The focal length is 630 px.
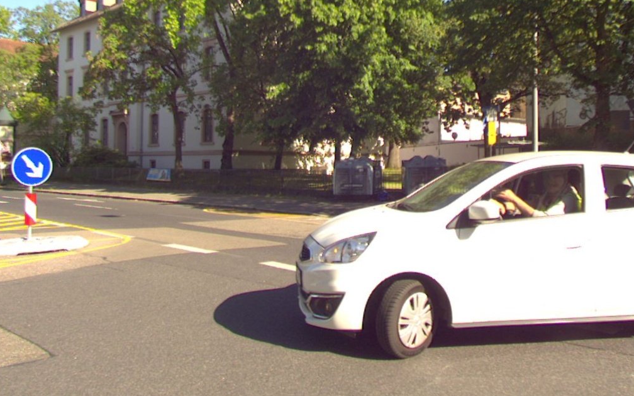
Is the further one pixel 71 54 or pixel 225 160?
pixel 71 54

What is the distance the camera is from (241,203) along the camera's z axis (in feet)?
76.2

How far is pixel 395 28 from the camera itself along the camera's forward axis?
28095mm

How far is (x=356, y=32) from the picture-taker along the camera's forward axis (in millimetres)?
24681

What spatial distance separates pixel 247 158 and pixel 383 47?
18301 mm

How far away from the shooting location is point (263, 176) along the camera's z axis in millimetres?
34891

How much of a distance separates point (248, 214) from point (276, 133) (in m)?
9.32

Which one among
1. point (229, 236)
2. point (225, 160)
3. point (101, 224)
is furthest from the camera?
point (225, 160)

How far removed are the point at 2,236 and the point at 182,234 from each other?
309 centimetres

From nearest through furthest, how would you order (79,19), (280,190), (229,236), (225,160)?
(229,236)
(280,190)
(225,160)
(79,19)

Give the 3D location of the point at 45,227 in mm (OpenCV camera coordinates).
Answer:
(-5447, 552, 12972)

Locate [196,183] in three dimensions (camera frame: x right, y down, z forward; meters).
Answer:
(-6.10, -0.73, 32.25)

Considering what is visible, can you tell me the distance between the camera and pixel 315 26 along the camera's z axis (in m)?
24.8

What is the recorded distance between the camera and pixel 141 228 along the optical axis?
1300 cm

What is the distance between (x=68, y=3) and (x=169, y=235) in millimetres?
62286

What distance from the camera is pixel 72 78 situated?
57.3 meters

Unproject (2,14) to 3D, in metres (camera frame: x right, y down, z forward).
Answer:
(-39.56, -22.46, 79.07)

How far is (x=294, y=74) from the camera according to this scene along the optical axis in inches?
1038

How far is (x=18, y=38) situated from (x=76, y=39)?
1479 cm

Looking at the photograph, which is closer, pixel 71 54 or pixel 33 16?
pixel 71 54

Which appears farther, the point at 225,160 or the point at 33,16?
the point at 33,16

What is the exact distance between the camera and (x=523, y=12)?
14.8 m

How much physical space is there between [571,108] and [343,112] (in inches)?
927
